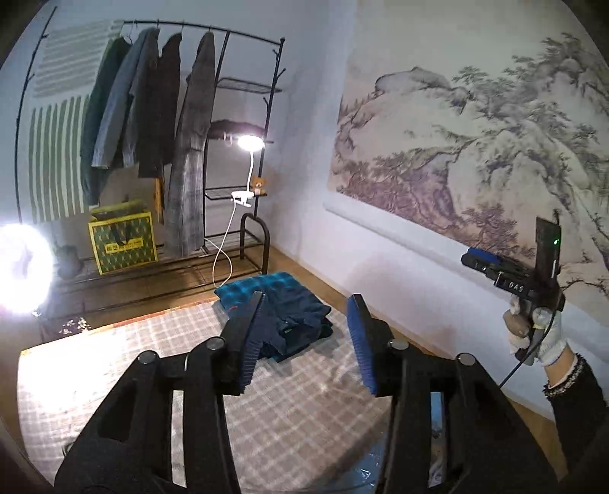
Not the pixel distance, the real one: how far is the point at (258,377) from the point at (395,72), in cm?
140.9 centimetres

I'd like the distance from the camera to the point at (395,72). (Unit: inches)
35.9 inches

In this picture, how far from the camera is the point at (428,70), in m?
0.782 metres

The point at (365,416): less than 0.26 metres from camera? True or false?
false

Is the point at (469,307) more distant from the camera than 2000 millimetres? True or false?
false

